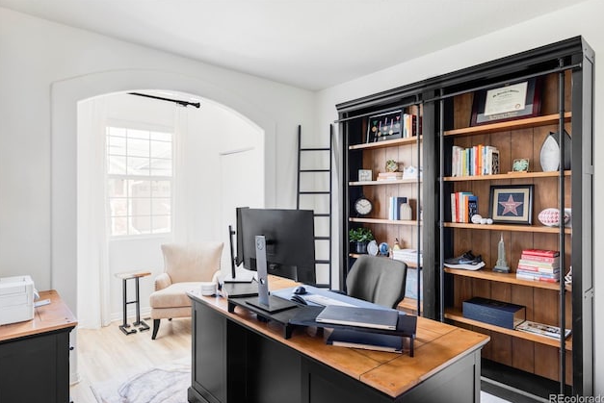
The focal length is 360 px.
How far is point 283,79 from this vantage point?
392cm

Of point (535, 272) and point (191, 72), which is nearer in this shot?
point (535, 272)

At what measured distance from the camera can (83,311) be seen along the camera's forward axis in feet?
12.8

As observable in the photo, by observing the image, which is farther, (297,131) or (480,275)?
(297,131)

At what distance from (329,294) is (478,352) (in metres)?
0.88

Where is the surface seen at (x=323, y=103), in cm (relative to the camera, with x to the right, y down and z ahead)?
(25, -116, 430)

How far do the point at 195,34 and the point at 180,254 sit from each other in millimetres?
2355

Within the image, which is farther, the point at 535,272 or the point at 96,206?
the point at 96,206

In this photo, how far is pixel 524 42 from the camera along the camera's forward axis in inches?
105

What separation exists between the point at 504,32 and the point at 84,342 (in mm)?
4585

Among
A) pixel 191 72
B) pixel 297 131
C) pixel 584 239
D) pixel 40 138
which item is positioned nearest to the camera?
pixel 584 239

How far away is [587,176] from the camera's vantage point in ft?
7.35

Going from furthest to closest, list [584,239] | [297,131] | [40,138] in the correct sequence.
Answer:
[297,131], [40,138], [584,239]

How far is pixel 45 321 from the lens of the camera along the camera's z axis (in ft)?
6.62

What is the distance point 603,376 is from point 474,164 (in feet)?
5.24

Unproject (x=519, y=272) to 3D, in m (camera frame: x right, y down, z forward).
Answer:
(1.51, 0.49, 2.52)

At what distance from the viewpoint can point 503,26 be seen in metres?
2.71

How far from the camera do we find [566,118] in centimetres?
239

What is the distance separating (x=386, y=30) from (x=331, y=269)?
2.40 meters

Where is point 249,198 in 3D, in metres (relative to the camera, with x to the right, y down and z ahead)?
(-0.65, -0.04, 4.44)

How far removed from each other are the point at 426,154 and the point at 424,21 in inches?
38.5

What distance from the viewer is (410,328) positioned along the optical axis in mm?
1546

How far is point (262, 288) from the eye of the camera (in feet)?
6.53
